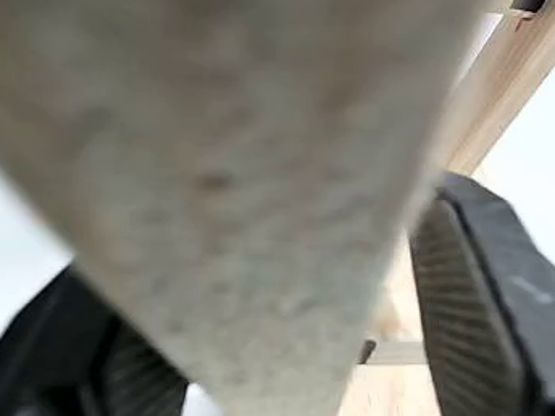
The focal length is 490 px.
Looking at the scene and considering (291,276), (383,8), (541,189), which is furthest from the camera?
(541,189)

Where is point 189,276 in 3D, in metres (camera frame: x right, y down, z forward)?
(-0.009, 0.007, 0.053)

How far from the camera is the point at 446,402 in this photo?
7.4 cm

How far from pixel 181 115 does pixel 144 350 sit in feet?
0.131

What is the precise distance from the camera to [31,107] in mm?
35

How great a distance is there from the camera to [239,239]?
4.9cm

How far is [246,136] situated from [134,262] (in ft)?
0.064

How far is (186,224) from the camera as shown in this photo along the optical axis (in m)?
0.046

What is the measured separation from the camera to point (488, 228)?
0.215 ft

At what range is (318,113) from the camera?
3.7 cm

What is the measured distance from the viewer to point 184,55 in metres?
0.033

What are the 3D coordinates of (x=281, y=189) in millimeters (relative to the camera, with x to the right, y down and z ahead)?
(0, -2, 44)

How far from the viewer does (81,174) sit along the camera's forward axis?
0.040 meters

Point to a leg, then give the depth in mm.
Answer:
[204,84], 34 mm

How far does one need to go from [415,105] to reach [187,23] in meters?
0.018

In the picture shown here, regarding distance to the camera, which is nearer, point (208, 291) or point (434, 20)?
point (434, 20)

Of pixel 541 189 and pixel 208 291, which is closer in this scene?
pixel 208 291
